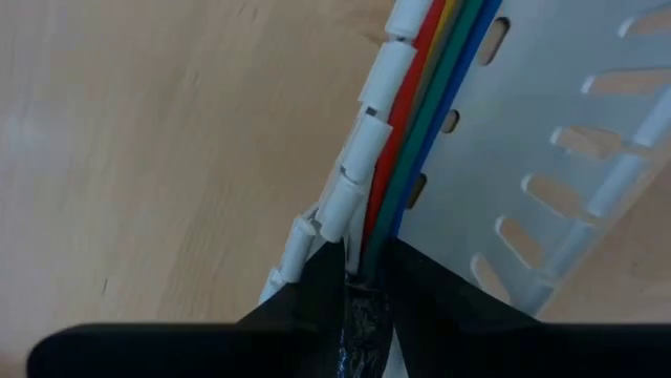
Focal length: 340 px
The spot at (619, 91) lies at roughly ten centimetres from the camera.
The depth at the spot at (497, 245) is twelve centimetres.
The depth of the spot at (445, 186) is eleven centimetres.
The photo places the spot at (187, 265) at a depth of thirteen centimetres.
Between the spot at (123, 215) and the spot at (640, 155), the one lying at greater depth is the spot at (123, 215).
